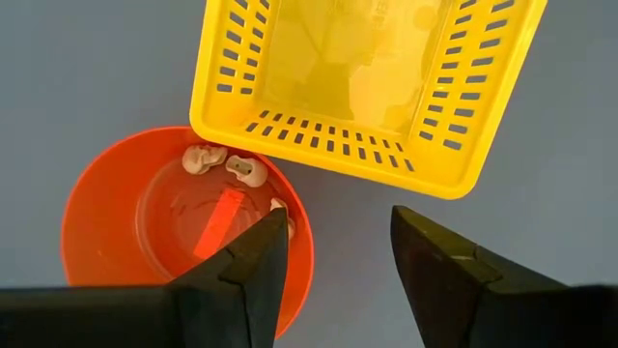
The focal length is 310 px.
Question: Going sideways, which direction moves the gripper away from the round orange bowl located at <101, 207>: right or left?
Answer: right

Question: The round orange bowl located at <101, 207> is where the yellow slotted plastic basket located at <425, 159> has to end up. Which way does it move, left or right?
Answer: left

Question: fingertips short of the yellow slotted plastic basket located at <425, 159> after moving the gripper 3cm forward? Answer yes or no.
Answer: yes

